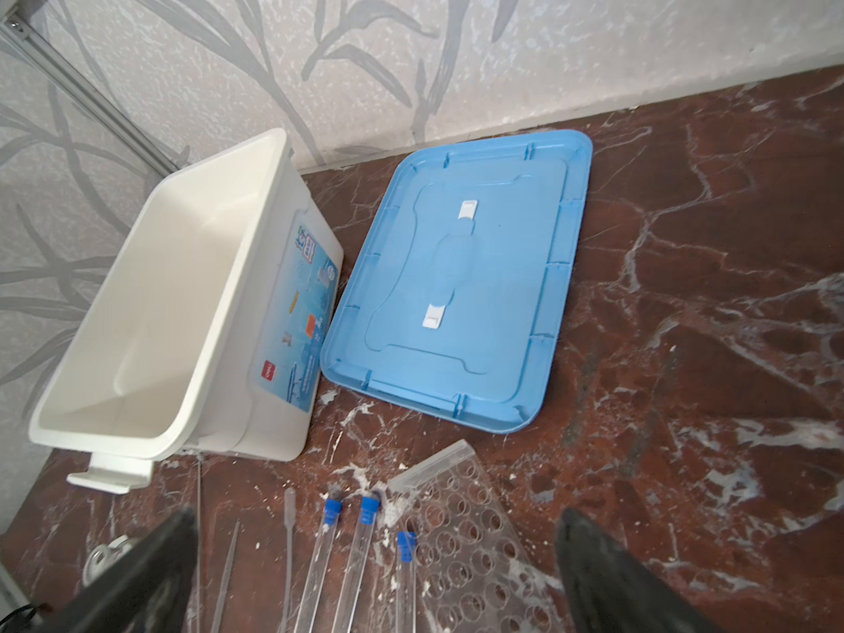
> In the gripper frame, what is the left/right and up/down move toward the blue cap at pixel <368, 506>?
right by 0.1 cm / down by 20.3 cm
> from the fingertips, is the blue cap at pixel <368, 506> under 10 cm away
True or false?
false
